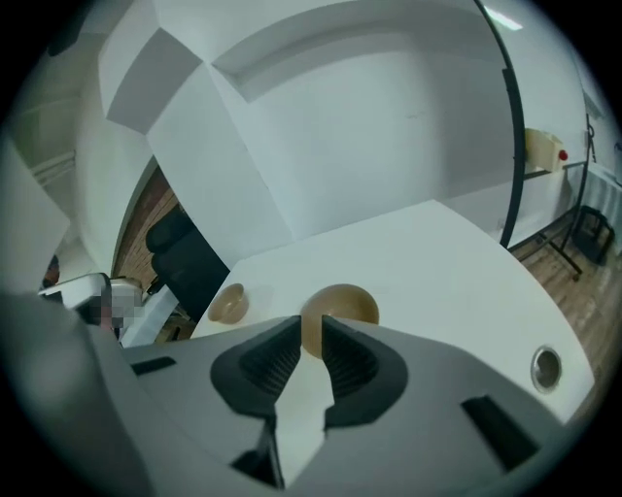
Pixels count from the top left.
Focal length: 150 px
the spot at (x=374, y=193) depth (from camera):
579 mm
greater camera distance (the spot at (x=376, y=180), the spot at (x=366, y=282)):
the spot at (x=376, y=180)
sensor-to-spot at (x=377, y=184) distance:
557 mm
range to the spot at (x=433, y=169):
478 mm
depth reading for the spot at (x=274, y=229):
520 mm
